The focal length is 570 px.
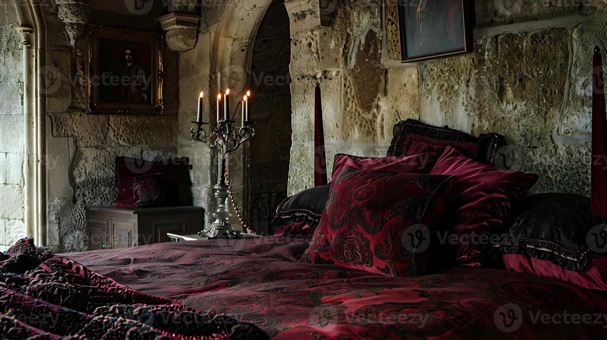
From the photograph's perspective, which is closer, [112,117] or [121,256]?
[121,256]

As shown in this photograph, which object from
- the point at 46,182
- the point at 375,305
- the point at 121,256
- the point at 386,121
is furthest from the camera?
the point at 46,182

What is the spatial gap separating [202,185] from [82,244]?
0.99 metres

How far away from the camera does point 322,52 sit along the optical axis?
315cm

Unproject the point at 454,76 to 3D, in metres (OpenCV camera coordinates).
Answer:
(0.66, -0.41, 2.50)

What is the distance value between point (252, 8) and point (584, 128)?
278 centimetres

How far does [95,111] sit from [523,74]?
315 centimetres

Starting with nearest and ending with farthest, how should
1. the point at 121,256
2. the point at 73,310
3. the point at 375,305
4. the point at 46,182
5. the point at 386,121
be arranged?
the point at 73,310
the point at 375,305
the point at 121,256
the point at 386,121
the point at 46,182

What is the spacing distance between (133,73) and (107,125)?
0.46m

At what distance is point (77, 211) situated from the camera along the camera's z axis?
4.22 m

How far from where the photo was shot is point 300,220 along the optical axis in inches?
92.4

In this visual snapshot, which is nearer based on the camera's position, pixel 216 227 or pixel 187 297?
pixel 187 297

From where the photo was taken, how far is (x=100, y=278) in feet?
4.39

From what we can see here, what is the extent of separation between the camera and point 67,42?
13.5 ft

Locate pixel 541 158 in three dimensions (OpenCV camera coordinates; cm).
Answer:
(90, -5, 217)

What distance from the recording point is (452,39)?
2.47m

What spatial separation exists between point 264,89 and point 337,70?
2215mm

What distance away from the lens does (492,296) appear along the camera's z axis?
4.50 feet

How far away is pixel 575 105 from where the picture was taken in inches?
80.4

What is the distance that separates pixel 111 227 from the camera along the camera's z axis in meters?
4.11

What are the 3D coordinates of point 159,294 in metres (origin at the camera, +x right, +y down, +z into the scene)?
(-0.37, 0.32, 1.46)

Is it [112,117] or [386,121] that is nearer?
[386,121]

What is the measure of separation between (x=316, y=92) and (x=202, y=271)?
1562 millimetres
